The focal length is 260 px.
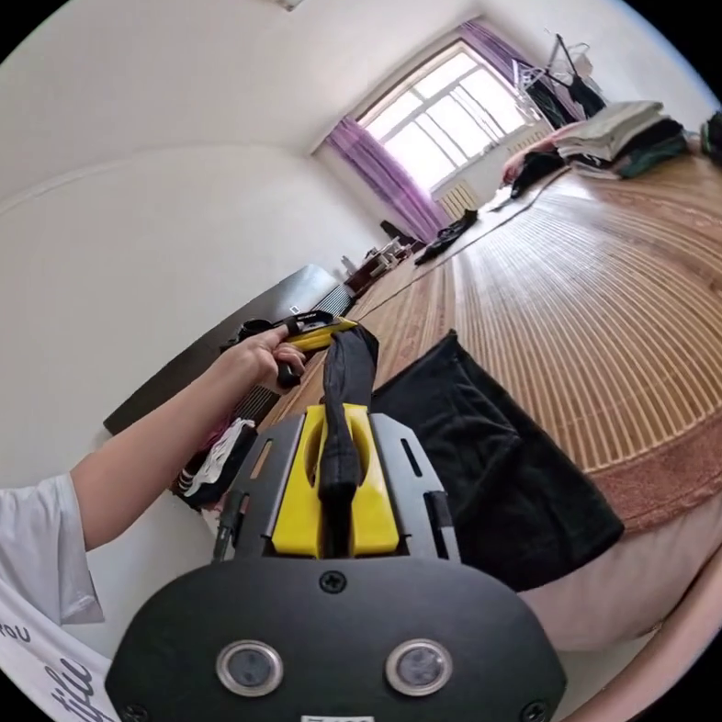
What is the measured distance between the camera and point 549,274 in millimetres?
436

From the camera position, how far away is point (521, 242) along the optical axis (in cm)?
64.1

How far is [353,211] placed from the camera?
3.64 meters

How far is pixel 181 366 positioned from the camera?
4.012ft

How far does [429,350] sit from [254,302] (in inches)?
62.55

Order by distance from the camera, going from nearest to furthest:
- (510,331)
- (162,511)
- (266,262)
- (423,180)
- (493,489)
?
(493,489)
(510,331)
(162,511)
(266,262)
(423,180)

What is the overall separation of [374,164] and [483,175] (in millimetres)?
1679

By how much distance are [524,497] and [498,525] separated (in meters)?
0.04

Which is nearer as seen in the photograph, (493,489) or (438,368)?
(493,489)

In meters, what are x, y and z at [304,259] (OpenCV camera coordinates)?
(-0.539, -1.005, 2.418)

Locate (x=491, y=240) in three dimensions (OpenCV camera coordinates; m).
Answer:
(0.489, -0.443, 0.846)

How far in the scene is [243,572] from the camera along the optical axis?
40 mm

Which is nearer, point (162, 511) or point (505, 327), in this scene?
point (505, 327)

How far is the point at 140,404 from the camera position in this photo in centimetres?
98.1

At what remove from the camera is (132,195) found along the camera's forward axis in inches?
50.85

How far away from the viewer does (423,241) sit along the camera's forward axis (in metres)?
3.92

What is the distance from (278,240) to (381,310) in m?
1.65

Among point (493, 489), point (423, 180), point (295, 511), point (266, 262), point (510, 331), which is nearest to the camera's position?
point (295, 511)

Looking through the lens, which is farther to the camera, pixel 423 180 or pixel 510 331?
pixel 423 180

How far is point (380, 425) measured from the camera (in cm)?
9.9

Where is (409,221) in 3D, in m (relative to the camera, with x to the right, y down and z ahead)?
(0.810, -2.221, 3.835)

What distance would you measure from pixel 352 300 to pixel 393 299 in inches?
54.76

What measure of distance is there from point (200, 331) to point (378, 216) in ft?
11.87
